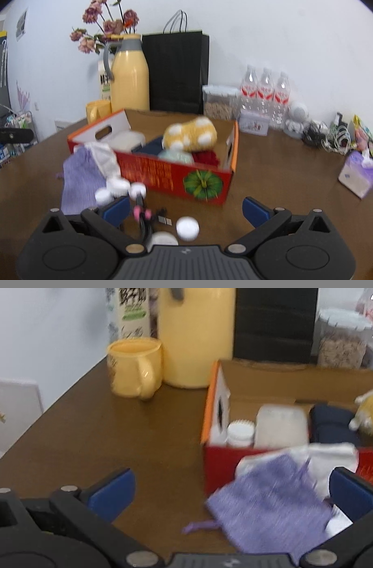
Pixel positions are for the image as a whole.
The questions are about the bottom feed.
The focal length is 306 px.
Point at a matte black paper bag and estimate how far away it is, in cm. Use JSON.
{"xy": [275, 288], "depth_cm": 59.5}
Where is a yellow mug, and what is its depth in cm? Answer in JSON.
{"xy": [134, 370], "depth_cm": 46.9}
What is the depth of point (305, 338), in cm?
62.7
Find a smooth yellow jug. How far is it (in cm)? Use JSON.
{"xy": [196, 309], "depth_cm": 48.2}
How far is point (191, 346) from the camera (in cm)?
50.7
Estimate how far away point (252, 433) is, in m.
0.385
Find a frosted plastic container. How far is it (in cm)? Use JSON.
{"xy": [282, 426], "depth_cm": 36.7}
